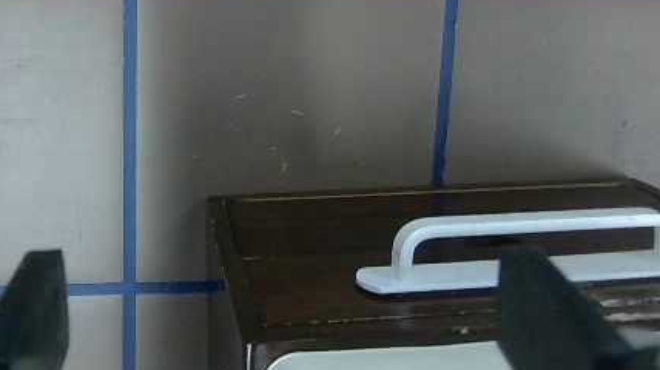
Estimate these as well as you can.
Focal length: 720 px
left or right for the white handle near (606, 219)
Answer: Right.
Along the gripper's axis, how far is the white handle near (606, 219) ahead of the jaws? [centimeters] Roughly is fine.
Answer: ~24 centimetres.
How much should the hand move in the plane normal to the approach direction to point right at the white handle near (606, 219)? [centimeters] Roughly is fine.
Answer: Right 20 centimetres, down 9 centimetres.
